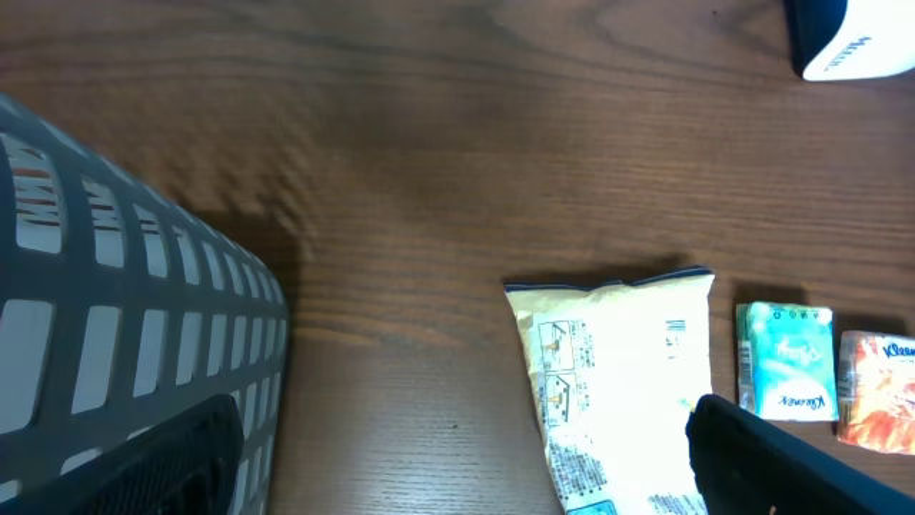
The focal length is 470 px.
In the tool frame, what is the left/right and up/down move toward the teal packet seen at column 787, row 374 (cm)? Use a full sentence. The in-plane displacement from the gripper axis to the teal packet seen at column 787, row 374 amounts to 20.7 cm right and 12.2 cm down.
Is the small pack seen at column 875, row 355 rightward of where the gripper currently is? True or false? True.
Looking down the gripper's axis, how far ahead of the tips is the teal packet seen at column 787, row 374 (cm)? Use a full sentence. The teal packet seen at column 787, row 374 lies ahead of the gripper tips, along the gripper axis, by 15.9 cm.
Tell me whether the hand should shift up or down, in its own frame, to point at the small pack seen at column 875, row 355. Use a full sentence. In gripper coordinates, pointing straight at the small pack seen at column 875, row 355 requires the gripper to move down.
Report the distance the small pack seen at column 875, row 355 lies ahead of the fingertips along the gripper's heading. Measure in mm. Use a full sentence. For the fingertips to be even with the small pack seen at column 875, row 355, the arm must advance 167 mm.
